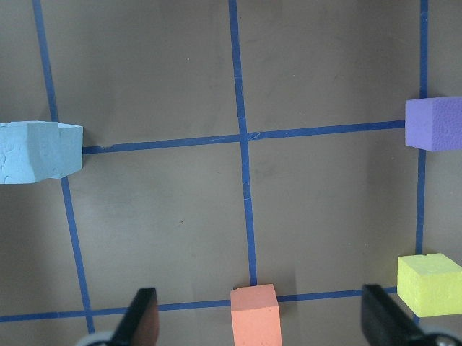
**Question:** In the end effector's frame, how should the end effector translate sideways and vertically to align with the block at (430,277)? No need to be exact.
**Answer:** The gripper should go 23 cm to the right and 10 cm down.

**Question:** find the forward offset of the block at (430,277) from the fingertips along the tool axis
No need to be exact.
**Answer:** Something like 25 cm.

